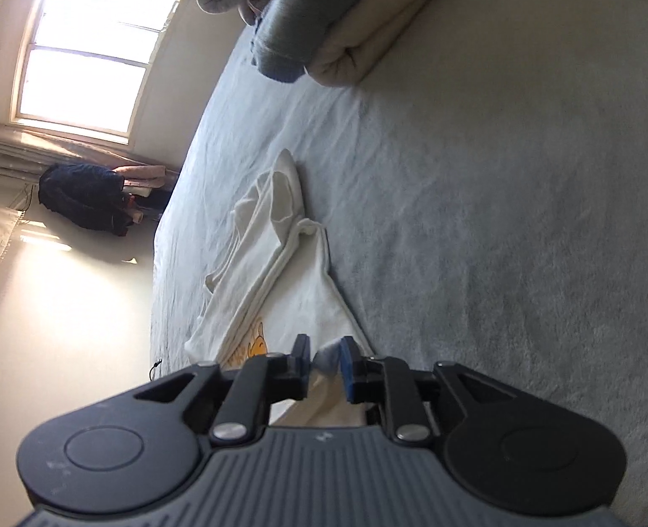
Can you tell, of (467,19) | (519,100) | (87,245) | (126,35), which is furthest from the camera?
(87,245)

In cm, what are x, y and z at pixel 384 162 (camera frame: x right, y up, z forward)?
(4.2, 7.0, 20.6)

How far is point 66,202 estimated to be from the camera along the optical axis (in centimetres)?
186.0

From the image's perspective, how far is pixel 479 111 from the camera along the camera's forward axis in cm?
14.5

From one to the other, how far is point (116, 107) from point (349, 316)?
2825mm

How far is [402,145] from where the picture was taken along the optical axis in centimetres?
19.4

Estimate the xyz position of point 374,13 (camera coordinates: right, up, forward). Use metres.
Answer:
(0.040, 0.199, 0.187)

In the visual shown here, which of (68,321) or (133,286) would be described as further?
(133,286)

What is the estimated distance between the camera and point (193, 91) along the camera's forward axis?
202.9 cm

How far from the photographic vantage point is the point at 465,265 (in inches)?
5.57

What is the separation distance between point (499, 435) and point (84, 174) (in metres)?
2.738

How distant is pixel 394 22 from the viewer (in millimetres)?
196

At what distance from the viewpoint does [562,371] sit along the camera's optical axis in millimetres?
91

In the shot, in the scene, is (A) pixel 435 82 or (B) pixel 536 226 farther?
(A) pixel 435 82

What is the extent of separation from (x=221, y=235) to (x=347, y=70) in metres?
0.362

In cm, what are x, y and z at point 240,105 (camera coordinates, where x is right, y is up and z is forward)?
(-19.2, 36.5, 64.0)

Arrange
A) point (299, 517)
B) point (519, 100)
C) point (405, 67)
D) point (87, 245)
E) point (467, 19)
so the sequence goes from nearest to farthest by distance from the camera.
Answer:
point (299, 517)
point (519, 100)
point (467, 19)
point (405, 67)
point (87, 245)

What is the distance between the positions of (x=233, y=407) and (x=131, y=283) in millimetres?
2551

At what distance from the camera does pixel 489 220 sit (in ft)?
0.441

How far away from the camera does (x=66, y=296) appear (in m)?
1.691

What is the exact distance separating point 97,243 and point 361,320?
9.029ft

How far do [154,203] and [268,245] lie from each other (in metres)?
2.612

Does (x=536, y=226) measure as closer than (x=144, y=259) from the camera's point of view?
Yes
